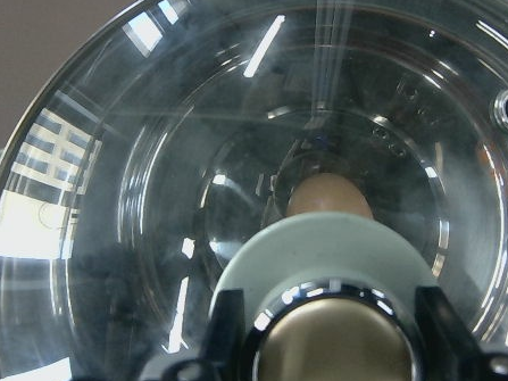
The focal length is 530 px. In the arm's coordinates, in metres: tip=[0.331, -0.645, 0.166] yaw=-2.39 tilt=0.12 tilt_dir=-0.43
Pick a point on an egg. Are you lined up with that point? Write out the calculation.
Egg: pixel (326, 195)
Going straight down, the gripper lands at: (328, 316)
Offset right in the picture ≈ 0.001 m
Offset up in the picture ≈ 0.025 m
Picture right, in the arm's axes = (cos(yaw), sin(yaw)) = (cos(-2.39), sin(-2.39)) = (-0.731, -0.683)
Picture up, in the arm's axes = (-sin(yaw), cos(yaw)) = (0.683, -0.731)
Move = offset right × picture right + offset up × picture up = 0.001 × (-0.731, -0.683) + 0.025 × (0.683, -0.731) = (0.016, -0.019) m
Target = tip + move = (0.331, -0.645) + (0.016, -0.019) = (0.347, -0.664) m
Distance to move = √(0.016² + (-0.019)²) = 0.025 m
Lined up (within 0.02 m)? 0.025 ≥ 0.02, so no
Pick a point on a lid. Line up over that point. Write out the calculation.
Lid: pixel (183, 146)
Going straight down, the gripper lands at: (328, 316)
Offset right in the picture ≈ -0.069 m
Offset up in the picture ≈ 0.049 m
Picture right, in the arm's axes = (cos(yaw), sin(yaw)) = (cos(-2.39), sin(-2.39)) = (-0.731, -0.683)
Picture up, in the arm's axes = (-sin(yaw), cos(yaw)) = (0.683, -0.731)
Move = offset right × picture right + offset up × picture up = -0.069 × (-0.731, -0.683) + 0.049 × (0.683, -0.731) = (0.084, 0.011) m
Target = tip + move = (0.331, -0.645) + (0.084, 0.011) = (0.415, -0.634) m
Distance to move = √(0.084² + 0.011²) = 0.085 m
Lined up already (within 0.02 m)? 0.085 ≥ 0.02, so no
